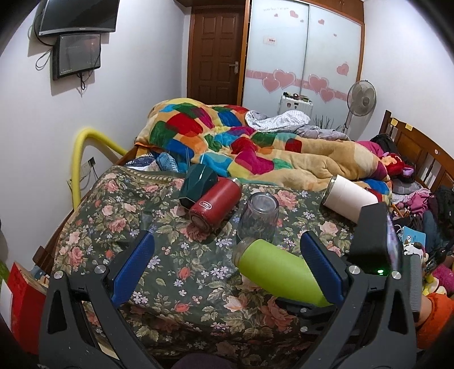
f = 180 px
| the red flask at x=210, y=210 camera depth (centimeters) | 30.7 |
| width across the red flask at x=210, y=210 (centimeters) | 5.8 |
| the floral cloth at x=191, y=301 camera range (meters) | 0.222 |
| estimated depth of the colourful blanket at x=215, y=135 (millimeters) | 901 |
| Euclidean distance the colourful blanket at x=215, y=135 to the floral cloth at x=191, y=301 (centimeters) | 80.8 |
